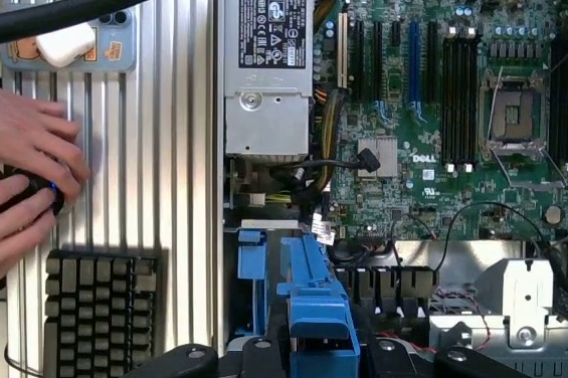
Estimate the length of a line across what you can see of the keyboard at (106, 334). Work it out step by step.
Physical size ≈ 12.1 cm
Edge pixels: (44, 332), (152, 337)
Size in pixels = √((152 - 44)² + (337 - 332)²) = 108 px
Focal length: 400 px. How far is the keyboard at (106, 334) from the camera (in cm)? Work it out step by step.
Distance from the camera = focal length × physical size / size in pixels = 400 × 12.1 / 108 = 44.8 cm
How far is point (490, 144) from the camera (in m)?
0.45
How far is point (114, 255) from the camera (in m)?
0.45
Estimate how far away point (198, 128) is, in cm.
46.5
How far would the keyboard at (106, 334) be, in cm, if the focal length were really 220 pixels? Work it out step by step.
Distance from the camera = focal length × physical size / size in pixels = 220 × 12.1 / 108 = 24.6 cm
